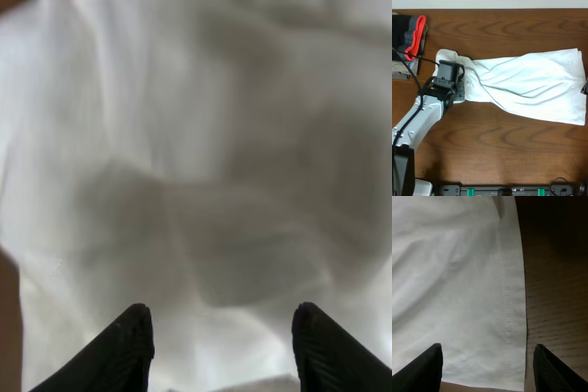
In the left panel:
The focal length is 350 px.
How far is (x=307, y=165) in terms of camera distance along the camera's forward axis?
155 mm

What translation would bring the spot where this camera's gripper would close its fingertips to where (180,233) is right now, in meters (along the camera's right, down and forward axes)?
(-0.013, -0.017, 0.065)

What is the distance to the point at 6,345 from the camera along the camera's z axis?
0.552ft

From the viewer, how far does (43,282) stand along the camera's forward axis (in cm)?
16.6

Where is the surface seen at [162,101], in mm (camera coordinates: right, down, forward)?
(-15, -44, 165)

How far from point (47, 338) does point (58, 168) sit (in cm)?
7.8

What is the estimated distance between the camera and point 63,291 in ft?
0.539

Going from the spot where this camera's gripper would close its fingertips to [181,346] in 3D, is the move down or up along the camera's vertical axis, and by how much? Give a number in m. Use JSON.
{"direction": "down", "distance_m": 0.032}

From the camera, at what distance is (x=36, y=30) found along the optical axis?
0.175 metres

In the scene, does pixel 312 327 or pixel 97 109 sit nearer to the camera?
pixel 312 327

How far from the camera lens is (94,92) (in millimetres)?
170

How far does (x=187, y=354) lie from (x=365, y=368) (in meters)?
0.105

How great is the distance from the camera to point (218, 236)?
0.517 feet

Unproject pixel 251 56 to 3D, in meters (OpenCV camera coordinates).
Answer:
(0.026, -0.064, 0.161)

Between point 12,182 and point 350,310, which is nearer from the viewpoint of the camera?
point 350,310

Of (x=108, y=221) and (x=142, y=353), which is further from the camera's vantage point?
(x=108, y=221)

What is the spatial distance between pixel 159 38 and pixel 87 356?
14.4 cm

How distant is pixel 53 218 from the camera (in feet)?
0.549

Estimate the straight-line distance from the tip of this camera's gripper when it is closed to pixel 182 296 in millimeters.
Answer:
64

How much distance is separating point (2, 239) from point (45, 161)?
41mm

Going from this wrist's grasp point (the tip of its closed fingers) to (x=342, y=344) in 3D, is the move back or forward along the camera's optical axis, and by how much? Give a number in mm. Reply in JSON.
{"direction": "back", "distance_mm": 24}

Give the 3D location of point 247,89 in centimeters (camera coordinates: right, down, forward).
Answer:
(2.4, -4.9, 16.1)

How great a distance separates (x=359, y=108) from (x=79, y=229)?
0.453 ft

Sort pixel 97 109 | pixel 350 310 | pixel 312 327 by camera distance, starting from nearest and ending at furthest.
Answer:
pixel 312 327, pixel 350 310, pixel 97 109

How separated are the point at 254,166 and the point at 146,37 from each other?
0.260ft

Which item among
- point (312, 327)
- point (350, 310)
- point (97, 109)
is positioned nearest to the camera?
point (312, 327)

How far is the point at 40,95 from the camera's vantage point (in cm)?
17.2
